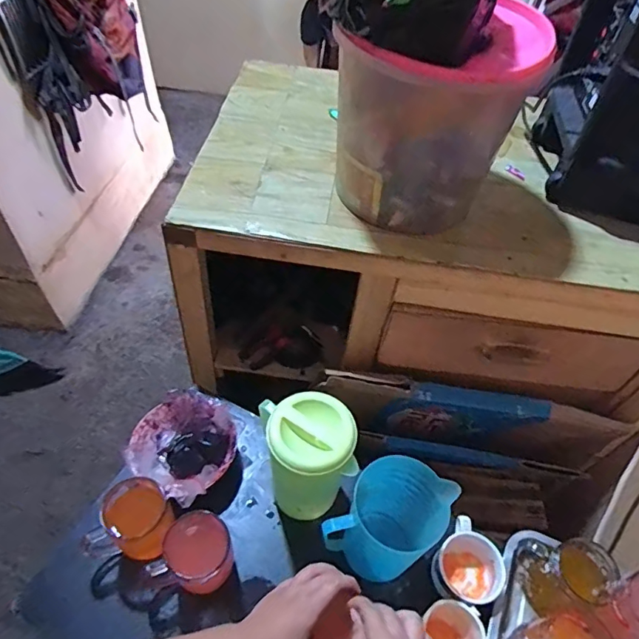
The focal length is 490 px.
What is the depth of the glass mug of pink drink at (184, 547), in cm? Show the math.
Opposite edges: (145, 567), (232, 567)
Real span: about 11.5 cm
Span in pixels = 232 - 145 = 87 px
Depth = focal length * real span / span in pixels = 490 * 11.5 / 87 = 64.8 cm
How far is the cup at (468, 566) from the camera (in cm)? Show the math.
Opposite edges: (468, 516), (468, 604)
Real span: about 11.9 cm
Span in pixels = 604 - 516 = 88 px
Depth = focal length * real span / span in pixels = 490 * 11.9 / 88 = 66.3 cm
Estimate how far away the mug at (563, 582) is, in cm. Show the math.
Opposite edges: (521, 584), (614, 562)
Real span: about 12.6 cm
Span in pixels = sqrt((614 - 521)^2 + (584 - 562)^2) = 96 px
Depth = focal length * real span / span in pixels = 490 * 12.6 / 96 = 64.3 cm
